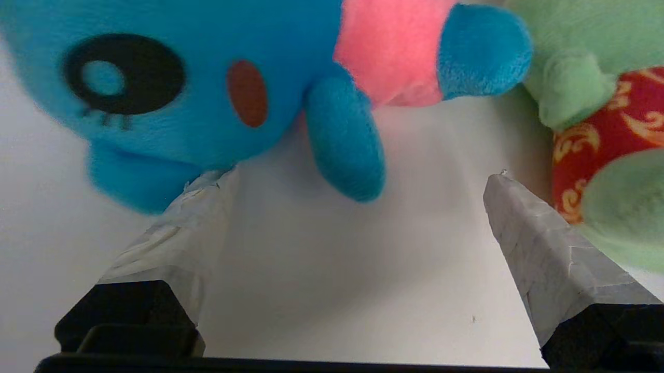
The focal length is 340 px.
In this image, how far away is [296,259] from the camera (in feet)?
0.478

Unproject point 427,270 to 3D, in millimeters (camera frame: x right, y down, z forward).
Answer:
(44, 37, 155)

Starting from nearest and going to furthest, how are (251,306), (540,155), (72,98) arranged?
(72,98)
(251,306)
(540,155)

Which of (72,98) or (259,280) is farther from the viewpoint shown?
(259,280)

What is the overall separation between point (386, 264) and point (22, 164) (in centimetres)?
15.8

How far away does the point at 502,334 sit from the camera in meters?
0.151

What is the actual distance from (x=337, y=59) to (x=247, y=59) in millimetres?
38

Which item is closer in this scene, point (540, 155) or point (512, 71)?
point (512, 71)

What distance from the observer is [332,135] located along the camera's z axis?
13.0 centimetres

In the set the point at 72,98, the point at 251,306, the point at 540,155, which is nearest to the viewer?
the point at 72,98

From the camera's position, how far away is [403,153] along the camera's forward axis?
0.579 ft

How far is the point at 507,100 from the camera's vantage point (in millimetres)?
199

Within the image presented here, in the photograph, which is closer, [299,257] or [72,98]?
[72,98]

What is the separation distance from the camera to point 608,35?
0.483 feet

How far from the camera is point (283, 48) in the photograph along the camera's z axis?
11.7cm

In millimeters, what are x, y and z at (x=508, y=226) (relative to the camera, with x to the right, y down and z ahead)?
(63, 13, 120)

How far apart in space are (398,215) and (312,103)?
0.067m

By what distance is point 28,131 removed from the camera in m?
0.144

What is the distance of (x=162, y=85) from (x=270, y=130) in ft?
0.139

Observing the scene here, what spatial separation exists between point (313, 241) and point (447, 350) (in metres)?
0.074

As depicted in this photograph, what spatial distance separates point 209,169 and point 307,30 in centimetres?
6.3

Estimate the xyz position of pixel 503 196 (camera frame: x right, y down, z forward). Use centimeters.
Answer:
(6.4, 0.2, 12.5)

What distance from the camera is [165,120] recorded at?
0.364ft
